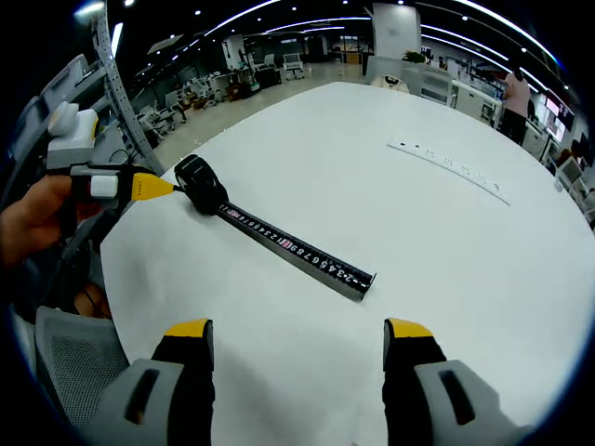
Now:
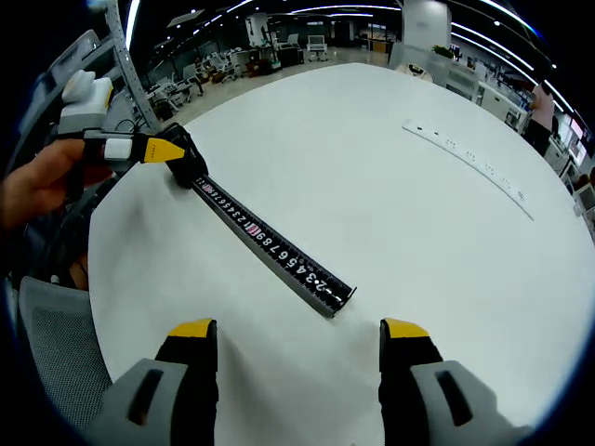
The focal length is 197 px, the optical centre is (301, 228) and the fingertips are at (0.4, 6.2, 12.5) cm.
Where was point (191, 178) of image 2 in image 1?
[214, 206]
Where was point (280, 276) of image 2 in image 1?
[315, 277]
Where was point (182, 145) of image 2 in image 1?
[204, 176]
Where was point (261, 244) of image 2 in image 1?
[296, 254]
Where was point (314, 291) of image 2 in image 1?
[345, 282]
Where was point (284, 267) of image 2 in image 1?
[318, 268]
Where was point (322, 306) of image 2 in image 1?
[352, 292]
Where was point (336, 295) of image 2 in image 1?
[361, 283]
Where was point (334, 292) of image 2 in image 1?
[360, 280]
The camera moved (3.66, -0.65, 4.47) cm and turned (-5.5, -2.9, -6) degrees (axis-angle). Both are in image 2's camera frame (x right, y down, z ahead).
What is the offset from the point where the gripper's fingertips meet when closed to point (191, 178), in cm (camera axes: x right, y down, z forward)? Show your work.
Same point in image 1: (214, 206)
Lens distortion: too large to triangulate
Depth: about 22.8 cm
Right of the camera: about -14.6 cm
Down from the camera: about -6.7 cm
Offset = (right, down, depth) - fingertips = (-14.6, -6.7, 22.8) - (0.4, 6.2, 12.5) = (-15.0, -12.9, 10.3) cm
Is that point where the fingertips would close? no
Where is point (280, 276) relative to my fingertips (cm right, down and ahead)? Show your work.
Same point in image 1: (315, 277)
Lens distortion: small
Corrected for the turn = (315, 277) rotated by (5.5, 2.9, 6) degrees = (321, 259)
Shift in x = 321 - 280 = 41 px
Pixels from centre = 321 - 301 = 20 px
Depth = (focal length * move right - pixels from centre * move ahead) / shift = (197 * 3.66 - 20 * 4.47) / 41 = (721.02 - 89.4) / 41 = 631.62 / 41 = 15.4 cm
Right of the camera = (x - centre x) * depth / focal length = (280 - 301) * 15.4 / 197 = -1.6 cm
Down from the camera = (y - centre y) * depth / focal length = (276 - 228) * 15.4 / 197 = 3.8 cm
Offset = (right, down, depth) - fingertips = (-1.6, 3.8, 15.4) - (0.4, 6.2, 12.5) = (-2.0, -2.4, 2.9) cm
Is that point where the fingertips would close? no
